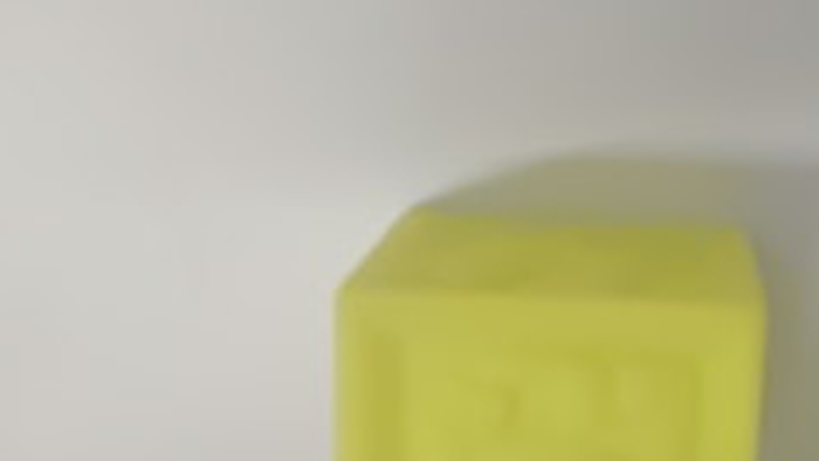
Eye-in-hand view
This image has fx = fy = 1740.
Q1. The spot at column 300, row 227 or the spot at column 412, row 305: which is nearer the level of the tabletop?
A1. The spot at column 300, row 227

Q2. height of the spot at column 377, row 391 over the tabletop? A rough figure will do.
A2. 47 mm

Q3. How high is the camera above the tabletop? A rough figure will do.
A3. 261 mm

